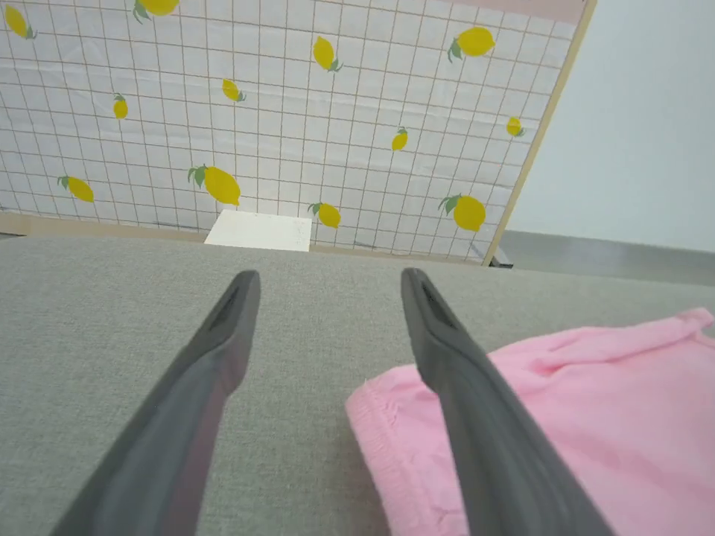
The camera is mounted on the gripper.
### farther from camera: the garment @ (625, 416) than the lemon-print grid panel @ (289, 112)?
No.

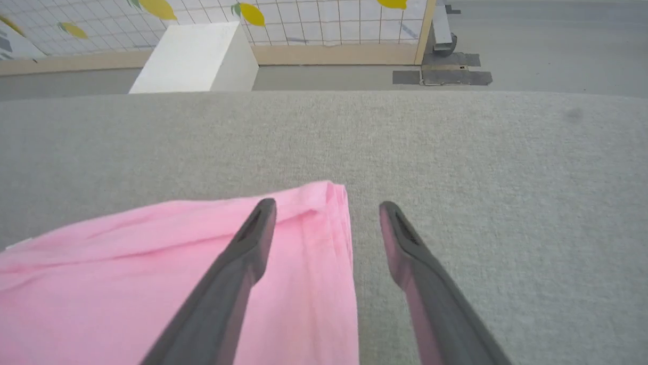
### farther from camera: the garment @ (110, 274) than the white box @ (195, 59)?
No.

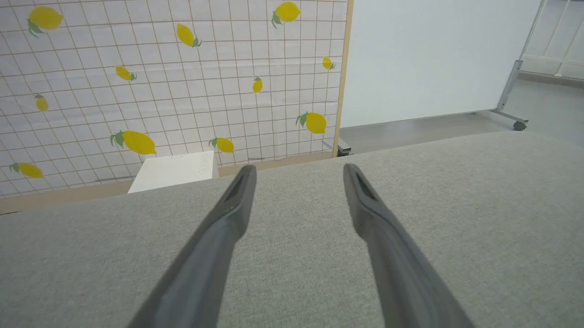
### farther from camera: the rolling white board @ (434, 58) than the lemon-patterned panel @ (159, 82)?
Yes.

